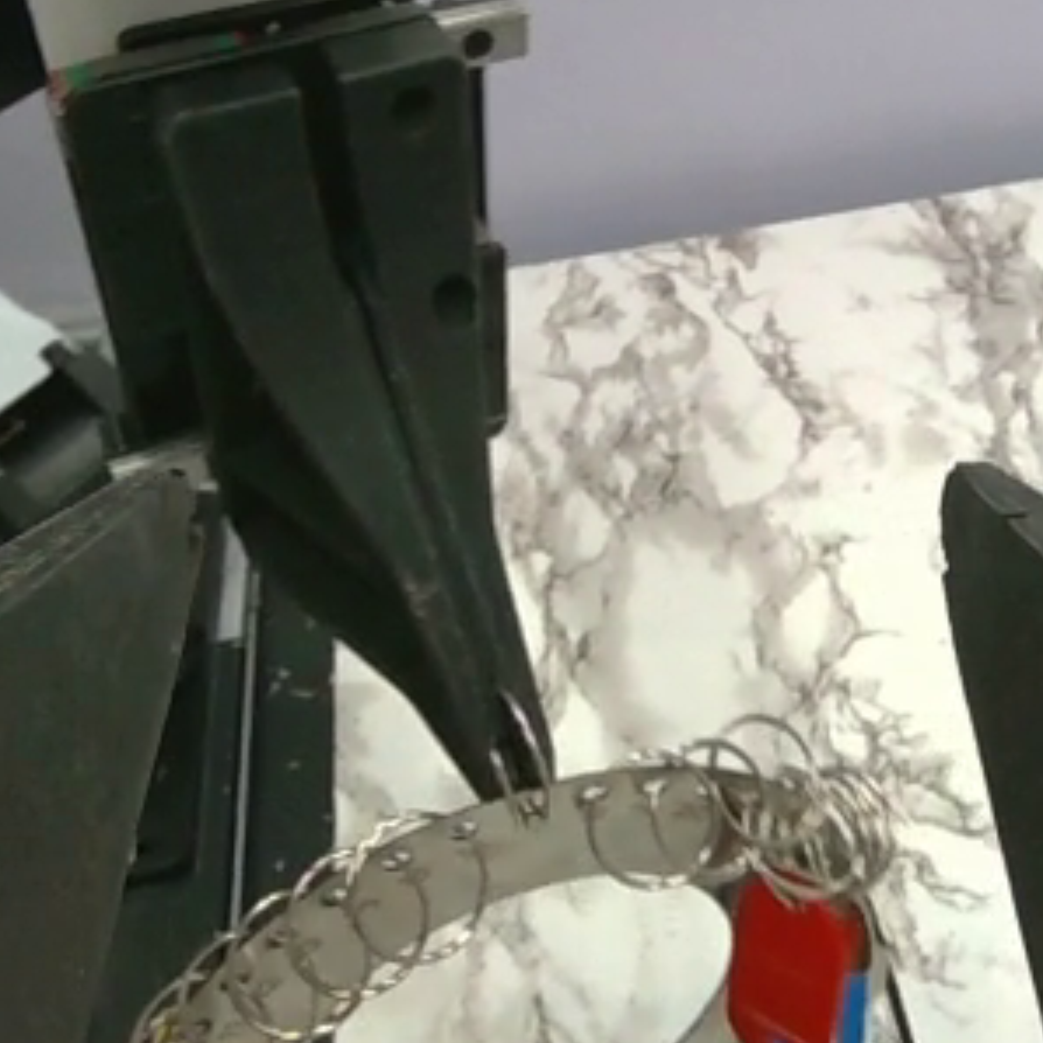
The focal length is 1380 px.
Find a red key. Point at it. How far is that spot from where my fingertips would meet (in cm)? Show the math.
Where the fingertips would meet: pixel (558, 501), depth ≈ 14.9 cm
Red key: pixel (796, 950), depth ≈ 23.1 cm
Forward = object depth - fingertip depth = 23.1 - 14.9 = 8.2 cm
Right of the fingertips ≈ 3.7 cm
Down from the fingertips ≈ 8.7 cm
Total distance = √(forward² + right² + down²) = √(8.2² + 3.7² + 8.7²) = 12.5 cm
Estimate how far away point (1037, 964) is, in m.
0.117
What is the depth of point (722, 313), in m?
0.728
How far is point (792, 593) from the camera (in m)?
0.570
